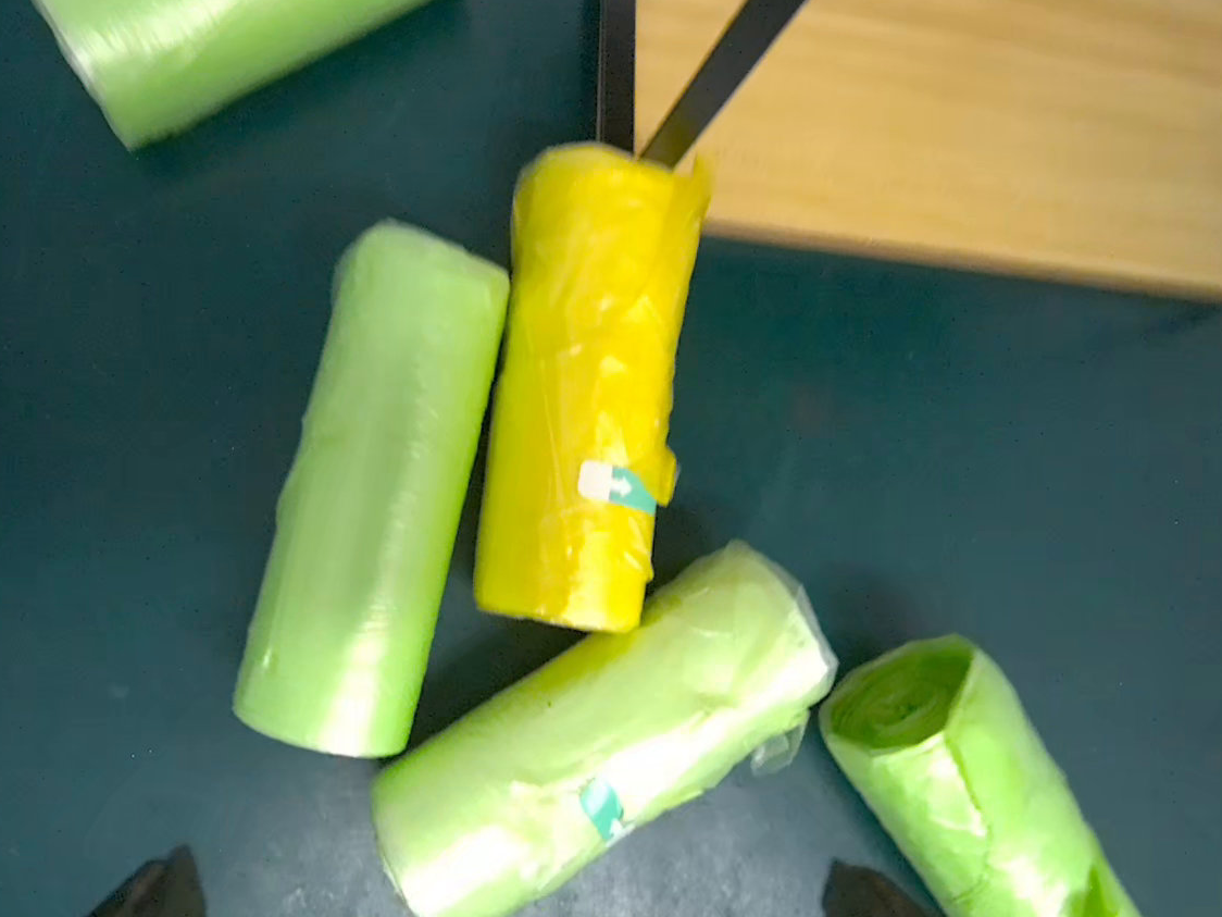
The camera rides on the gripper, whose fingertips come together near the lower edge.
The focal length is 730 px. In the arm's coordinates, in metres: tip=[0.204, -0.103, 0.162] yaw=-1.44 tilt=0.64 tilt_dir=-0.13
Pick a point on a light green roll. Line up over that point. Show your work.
Light green roll: at (636, 718)
Spot straight below the gripper: (436, 748)
Offset right in the picture ≈ 0.055 m
Offset up in the picture ≈ 0.008 m
Picture right, in the arm's axes = (cos(yaw), sin(yaw)) = (cos(-1.44), sin(-1.44)) = (0.130, -0.991)
Picture up, in the arm's axes = (-sin(yaw), cos(yaw)) = (0.991, 0.130)
Move = offset right × picture right + offset up × picture up = 0.055 × (0.130, -0.991) + 0.008 × (0.991, 0.130) = (0.015, -0.053) m
Goal = tip + move = (0.204, -0.103) + (0.015, -0.053) = (0.219, -0.156) m
Distance to move = √(0.015² + (-0.053)²) = 0.055 m
Lined up to begin with (within 0.02 m)? 0.055 ≥ 0.02, so no
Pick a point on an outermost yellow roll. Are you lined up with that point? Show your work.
Outermost yellow roll: at (607, 214)
Spot straight below the gripper: (436, 748)
Offset right in the picture ≈ 0.046 m
Offset up in the picture ≈ 0.143 m
Picture right, in the arm's axes = (cos(yaw), sin(yaw)) = (cos(-1.44), sin(-1.44)) = (0.130, -0.991)
Picture up, in the arm's axes = (-sin(yaw), cos(yaw)) = (0.991, 0.130)
Move = offset right × picture right + offset up × picture up = 0.046 × (0.130, -0.991) + 0.143 × (0.991, 0.130) = (0.148, -0.027) m
Goal = tip + move = (0.204, -0.103) + (0.148, -0.027) = (0.352, -0.130) m
Distance to move = √(0.148² + (-0.027)²) = 0.150 m
Lined up (within 0.02 m)? 0.150 ≥ 0.02, so no
